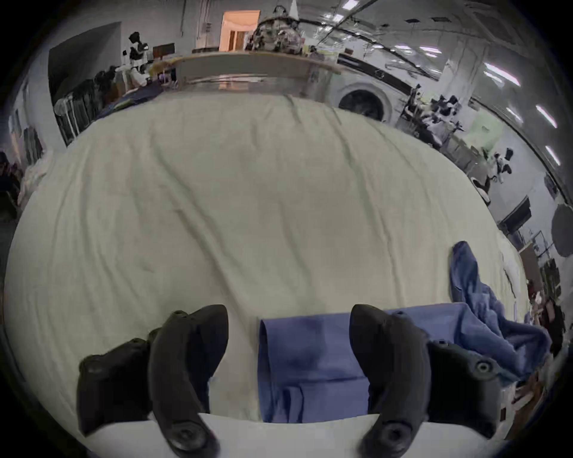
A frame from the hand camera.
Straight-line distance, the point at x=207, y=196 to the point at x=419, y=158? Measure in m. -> The distance is about 0.616m.
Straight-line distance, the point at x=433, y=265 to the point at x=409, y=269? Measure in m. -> The distance is about 0.067m.
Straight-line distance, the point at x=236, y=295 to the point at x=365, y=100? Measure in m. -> The distance is about 1.356m.
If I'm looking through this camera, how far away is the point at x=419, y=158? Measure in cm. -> The point at x=419, y=158 sits about 42.2cm away.
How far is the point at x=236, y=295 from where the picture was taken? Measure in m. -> That's 0.135m.
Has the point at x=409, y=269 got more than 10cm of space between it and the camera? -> Yes.
